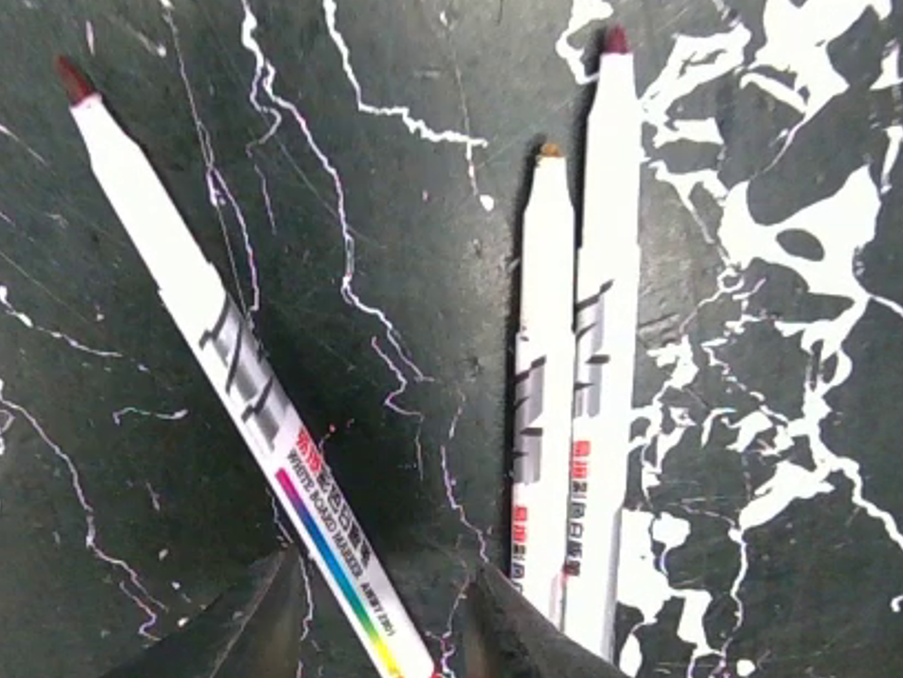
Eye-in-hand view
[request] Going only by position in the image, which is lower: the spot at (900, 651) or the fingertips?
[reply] In the image, the spot at (900, 651) appears lower than the fingertips.
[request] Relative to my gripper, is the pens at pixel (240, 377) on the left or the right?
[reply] My answer: left.
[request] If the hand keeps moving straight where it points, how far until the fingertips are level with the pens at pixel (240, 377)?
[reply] Looks like 2.1 cm.
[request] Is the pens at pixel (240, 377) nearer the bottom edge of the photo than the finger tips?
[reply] No.
